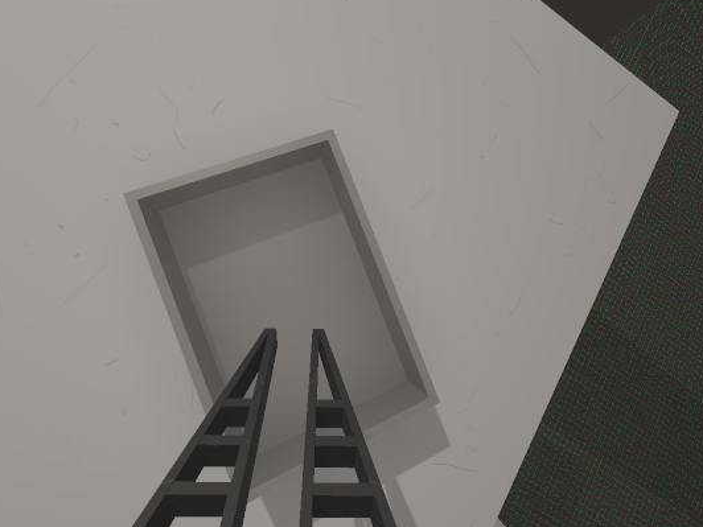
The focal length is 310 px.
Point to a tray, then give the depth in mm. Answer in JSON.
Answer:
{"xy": [287, 276], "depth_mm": 172}

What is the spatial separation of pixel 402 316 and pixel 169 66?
19.0cm

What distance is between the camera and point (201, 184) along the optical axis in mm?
144

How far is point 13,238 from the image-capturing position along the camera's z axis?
0.143 metres

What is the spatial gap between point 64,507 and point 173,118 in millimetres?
205

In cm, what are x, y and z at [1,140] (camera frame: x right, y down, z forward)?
(-18.1, -6.3, 14.2)

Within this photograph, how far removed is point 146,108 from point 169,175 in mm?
40

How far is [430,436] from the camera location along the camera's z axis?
0.631 feet

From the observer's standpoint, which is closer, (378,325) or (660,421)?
(378,325)

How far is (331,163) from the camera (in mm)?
164

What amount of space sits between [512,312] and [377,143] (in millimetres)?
139

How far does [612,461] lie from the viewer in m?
1.054

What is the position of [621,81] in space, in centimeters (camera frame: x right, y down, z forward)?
(20.1, -13.7, 23.6)

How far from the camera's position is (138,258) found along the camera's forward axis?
0.513ft

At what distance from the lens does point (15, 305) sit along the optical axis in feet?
0.469

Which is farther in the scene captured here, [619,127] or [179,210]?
[619,127]

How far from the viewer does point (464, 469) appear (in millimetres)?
197

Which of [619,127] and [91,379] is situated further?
[619,127]
